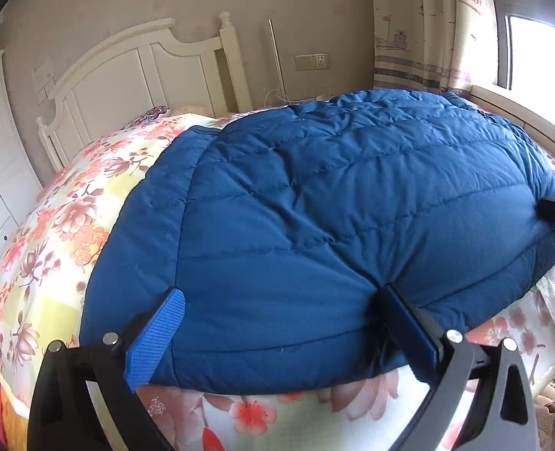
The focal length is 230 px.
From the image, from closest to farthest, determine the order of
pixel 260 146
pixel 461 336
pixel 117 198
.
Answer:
1. pixel 461 336
2. pixel 260 146
3. pixel 117 198

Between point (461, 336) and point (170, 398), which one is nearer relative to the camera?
point (461, 336)

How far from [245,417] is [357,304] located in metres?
0.081

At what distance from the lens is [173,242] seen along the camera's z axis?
0.123 m

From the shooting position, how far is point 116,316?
0.092 metres

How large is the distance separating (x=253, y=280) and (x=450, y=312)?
0.317 ft

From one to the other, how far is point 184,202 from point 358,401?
0.502 feet

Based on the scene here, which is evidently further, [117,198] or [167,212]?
[117,198]

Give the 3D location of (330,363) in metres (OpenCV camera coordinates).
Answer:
(0.022, 0.058, 0.086)

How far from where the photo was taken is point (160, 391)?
94 mm

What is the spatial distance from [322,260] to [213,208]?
0.071 meters

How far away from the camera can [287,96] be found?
3.311ft

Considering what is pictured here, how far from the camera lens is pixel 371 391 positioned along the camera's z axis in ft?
0.284

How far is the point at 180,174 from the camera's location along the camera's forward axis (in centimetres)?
17.1

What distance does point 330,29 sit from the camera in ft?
2.604

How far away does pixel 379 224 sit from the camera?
0.366 ft

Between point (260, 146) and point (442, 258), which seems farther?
point (260, 146)

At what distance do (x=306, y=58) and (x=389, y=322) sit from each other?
1155mm

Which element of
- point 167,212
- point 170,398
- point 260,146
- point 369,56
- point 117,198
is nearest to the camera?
point 170,398

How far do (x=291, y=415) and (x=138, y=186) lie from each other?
0.192 m

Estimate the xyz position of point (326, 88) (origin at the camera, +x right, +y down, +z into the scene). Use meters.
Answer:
(0.237, -0.669, 0.998)

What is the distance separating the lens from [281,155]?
159 mm

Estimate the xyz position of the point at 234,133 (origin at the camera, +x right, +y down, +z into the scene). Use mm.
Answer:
(-41, -85, 205)
